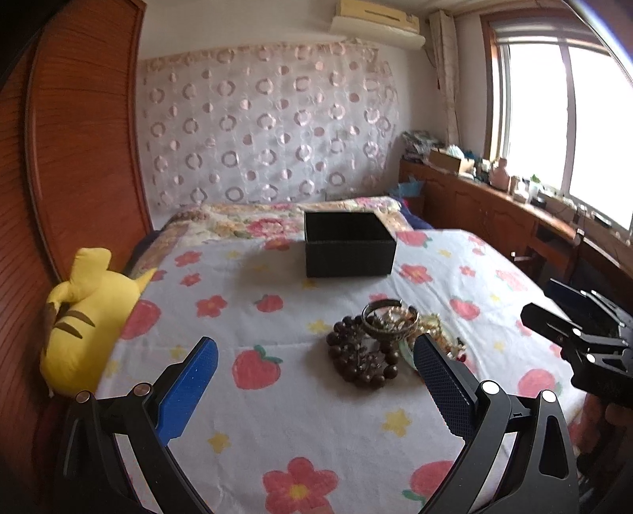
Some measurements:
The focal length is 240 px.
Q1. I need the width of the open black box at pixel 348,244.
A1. Roughly 125 millimeters.

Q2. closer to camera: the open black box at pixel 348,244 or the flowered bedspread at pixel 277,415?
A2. The flowered bedspread is closest.

